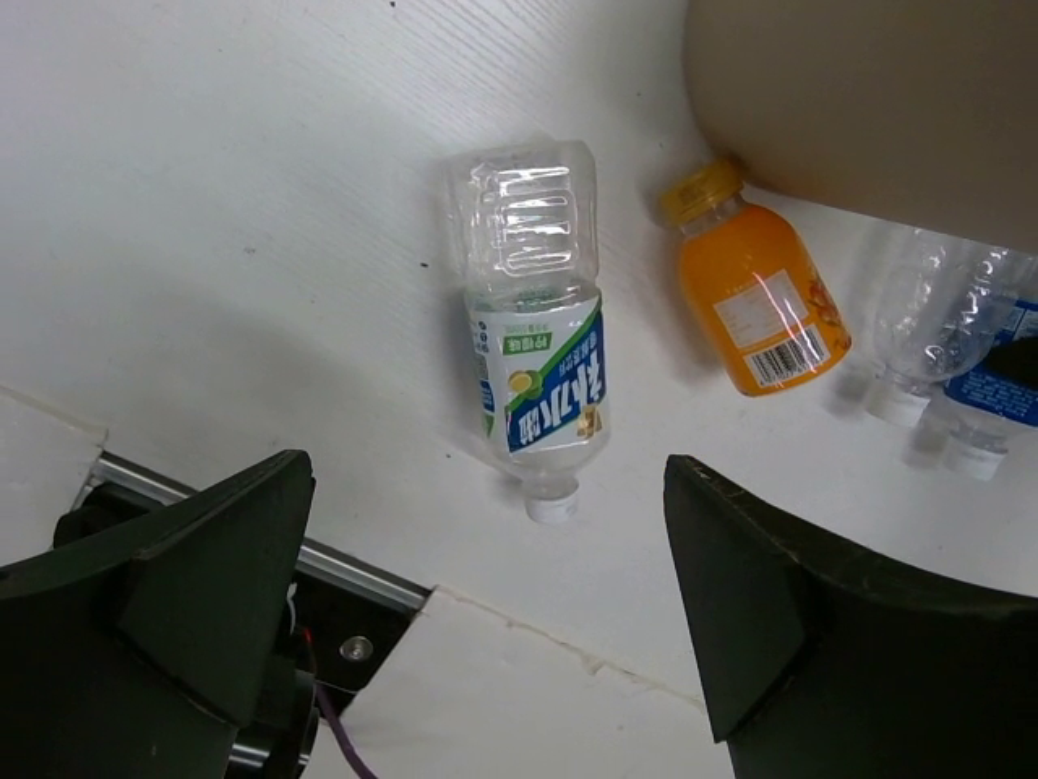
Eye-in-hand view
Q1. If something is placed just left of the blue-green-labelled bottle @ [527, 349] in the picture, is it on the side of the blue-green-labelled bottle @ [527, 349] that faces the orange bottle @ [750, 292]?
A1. no

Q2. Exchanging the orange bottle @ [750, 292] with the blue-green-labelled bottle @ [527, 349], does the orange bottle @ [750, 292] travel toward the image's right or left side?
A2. left

